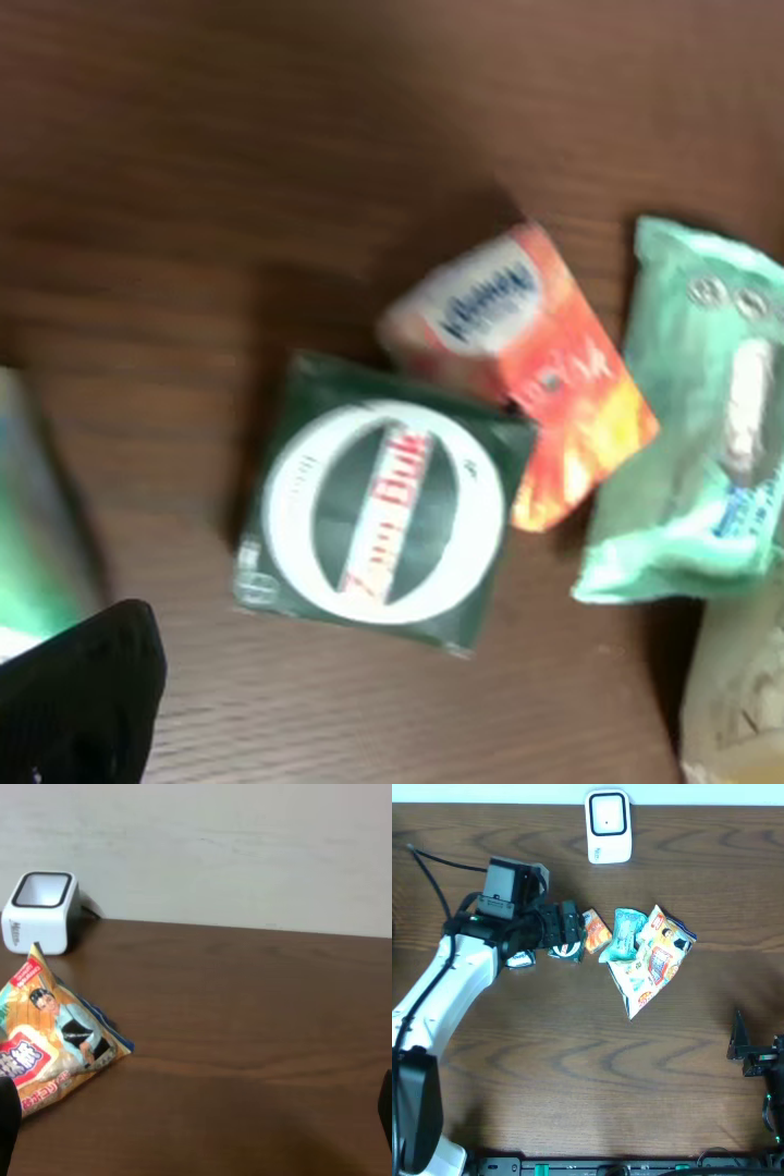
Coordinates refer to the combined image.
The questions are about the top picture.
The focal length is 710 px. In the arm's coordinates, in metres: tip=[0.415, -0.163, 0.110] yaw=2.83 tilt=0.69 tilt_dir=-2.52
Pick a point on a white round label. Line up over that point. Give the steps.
White round label: pixel (378, 506)
Going straight down, the gripper lands at: (345, 561)
Gap right in the image ~ 0.006 m
Gap up in the image ~ 0.012 m
Image right, in the arm's axes = (cos(yaw), sin(yaw)) = (cos(2.83), sin(2.83)) = (-0.952, 0.307)
Image up, in the arm's axes = (-sin(yaw), cos(yaw)) = (-0.307, -0.952)
Move = gap right * image right + gap up * image up = 0.006 * (-0.952, 0.307) + 0.012 * (-0.307, -0.952) = (-0.009, -0.010) m
New position = tip + move = (0.415, -0.163) + (-0.009, -0.010) = (0.406, -0.173) m
Distance to move = sqrt((-0.009)**2 + (-0.010)**2) = 0.013 m
Lined up before moving (within 0.02 m)? 0.013 < 0.02, so yes
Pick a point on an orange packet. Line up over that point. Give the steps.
Orange packet: pixel (528, 358)
Going straight down, the gripper lands at: (345, 561)
Gap right in the image ~ 0.049 m
Gap up in the image ~ 0.050 m
Image right, in the arm's axes = (cos(yaw), sin(yaw)) = (cos(2.83), sin(2.83)) = (-0.952, 0.307)
Image up, in the arm's axes = (-sin(yaw), cos(yaw)) = (-0.307, -0.952)
Move = gap right * image right + gap up * image up = 0.049 * (-0.952, 0.307) + 0.050 * (-0.307, -0.952) = (-0.062, -0.033) m
New position = tip + move = (0.415, -0.163) + (-0.062, -0.033) = (0.353, -0.196) m
Distance to move = sqrt((-0.062)**2 + (-0.033)**2) = 0.070 m
Lined up before moving (within 0.02 m)? 0.070 >= 0.02, so no
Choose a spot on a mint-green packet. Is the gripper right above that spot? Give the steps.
Mint-green packet: pixel (712, 415)
Going straight down, the gripper lands at: (345, 561)
Gap right in the image ~ 0.106 m
Gap up in the image ~ 0.037 m
Image right, in the arm's axes = (cos(yaw), sin(yaw)) = (cos(2.83), sin(2.83)) = (-0.952, 0.307)
Image up, in the arm's axes = (-sin(yaw), cos(yaw)) = (-0.307, -0.952)
Move = gap right * image right + gap up * image up = 0.106 * (-0.952, 0.307) + 0.037 * (-0.307, -0.952) = (-0.112, -0.003) m
New position = tip + move = (0.415, -0.163) + (-0.112, -0.003) = (0.303, -0.166) m
Distance to move = sqrt((-0.112)**2 + (-0.003)**2) = 0.112 m
Lined up (within 0.02 m)? 0.112 >= 0.02, so no
